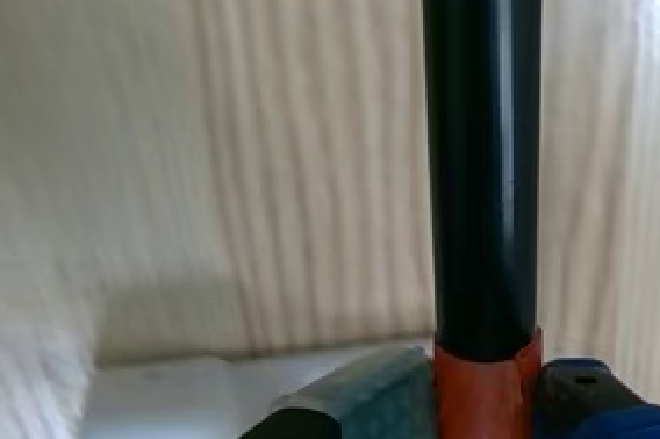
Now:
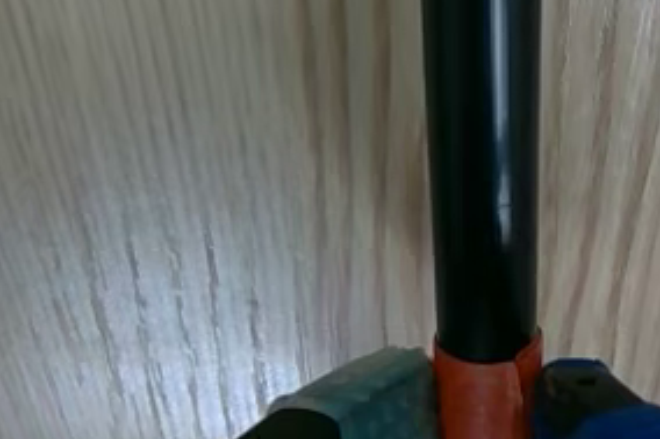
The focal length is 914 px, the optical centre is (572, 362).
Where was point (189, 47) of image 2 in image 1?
out of view
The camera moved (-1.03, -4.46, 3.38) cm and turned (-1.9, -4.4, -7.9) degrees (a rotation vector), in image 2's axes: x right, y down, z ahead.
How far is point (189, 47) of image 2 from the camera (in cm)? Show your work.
In image 1: out of view, so can't triangulate
Depth: about 10.2 cm
